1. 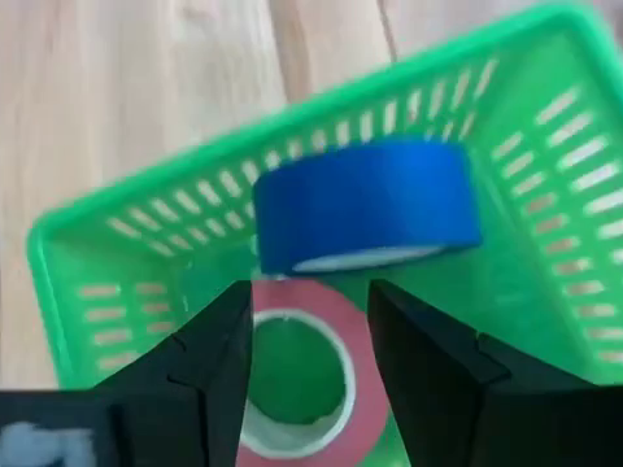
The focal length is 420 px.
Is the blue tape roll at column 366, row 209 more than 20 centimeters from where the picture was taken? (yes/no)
No
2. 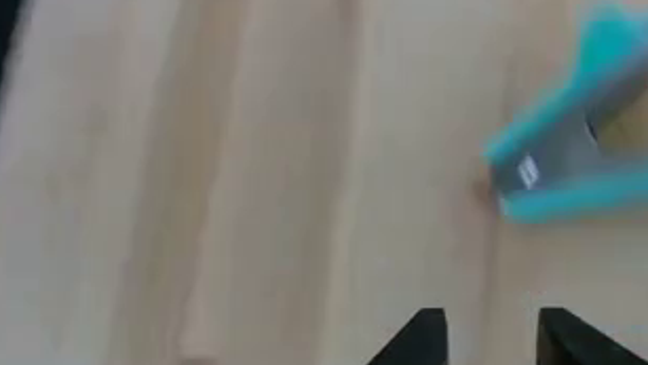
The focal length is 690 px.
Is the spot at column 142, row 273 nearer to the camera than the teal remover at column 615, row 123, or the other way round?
The teal remover at column 615, row 123
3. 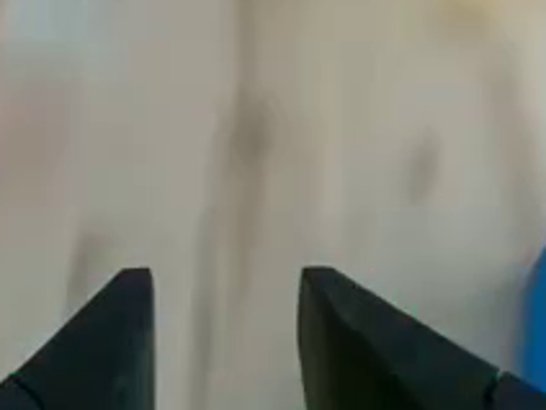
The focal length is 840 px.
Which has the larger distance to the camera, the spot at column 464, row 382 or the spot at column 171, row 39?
The spot at column 171, row 39
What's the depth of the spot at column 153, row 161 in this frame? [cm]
30.4 centimeters
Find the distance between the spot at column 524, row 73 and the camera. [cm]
36.7 centimeters
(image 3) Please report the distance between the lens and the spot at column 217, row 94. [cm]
32.6 centimeters
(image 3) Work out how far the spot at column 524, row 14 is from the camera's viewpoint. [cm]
38.6 centimeters
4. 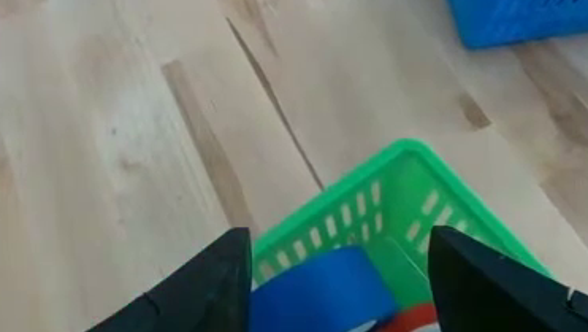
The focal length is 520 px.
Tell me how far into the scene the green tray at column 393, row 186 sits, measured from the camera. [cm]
19.0 centimeters
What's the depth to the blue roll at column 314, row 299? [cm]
15.8 centimeters
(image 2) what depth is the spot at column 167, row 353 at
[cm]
20.3 centimeters
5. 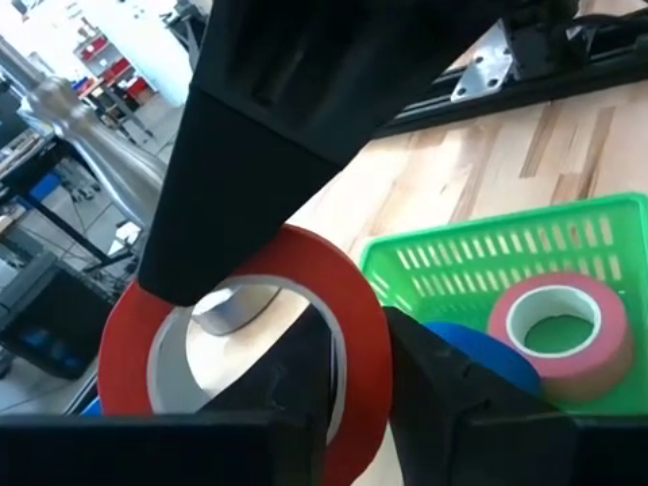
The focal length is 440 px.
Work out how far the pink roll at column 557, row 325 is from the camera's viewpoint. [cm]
23.5 centimeters
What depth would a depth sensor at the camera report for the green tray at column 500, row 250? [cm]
24.9 centimeters
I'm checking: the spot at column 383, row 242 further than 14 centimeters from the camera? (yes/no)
Yes
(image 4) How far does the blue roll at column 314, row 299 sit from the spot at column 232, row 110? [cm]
12.7 centimeters
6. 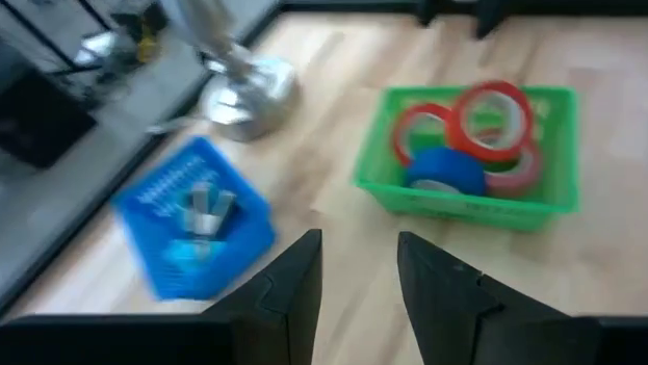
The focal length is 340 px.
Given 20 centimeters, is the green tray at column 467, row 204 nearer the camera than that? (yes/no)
No
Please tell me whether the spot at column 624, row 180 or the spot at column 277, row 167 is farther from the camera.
The spot at column 277, row 167
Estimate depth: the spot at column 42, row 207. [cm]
213.8 centimeters
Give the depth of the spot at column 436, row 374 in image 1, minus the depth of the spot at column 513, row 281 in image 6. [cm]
-16.0 centimeters
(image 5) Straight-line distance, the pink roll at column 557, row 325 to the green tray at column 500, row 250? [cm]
4.9 centimeters
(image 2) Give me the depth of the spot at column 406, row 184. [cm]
18.5 centimeters
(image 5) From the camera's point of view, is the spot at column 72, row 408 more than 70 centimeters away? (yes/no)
No
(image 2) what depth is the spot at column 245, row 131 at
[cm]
21.5 centimeters
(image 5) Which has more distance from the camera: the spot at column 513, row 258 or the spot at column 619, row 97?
The spot at column 619, row 97
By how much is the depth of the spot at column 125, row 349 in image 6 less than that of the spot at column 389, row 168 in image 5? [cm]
41.2 centimeters
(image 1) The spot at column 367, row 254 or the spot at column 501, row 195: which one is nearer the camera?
The spot at column 367, row 254
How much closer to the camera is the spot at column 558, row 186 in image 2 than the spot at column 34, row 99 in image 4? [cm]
11.9 centimeters
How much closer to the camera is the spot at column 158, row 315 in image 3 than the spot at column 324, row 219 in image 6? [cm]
4.9 centimeters
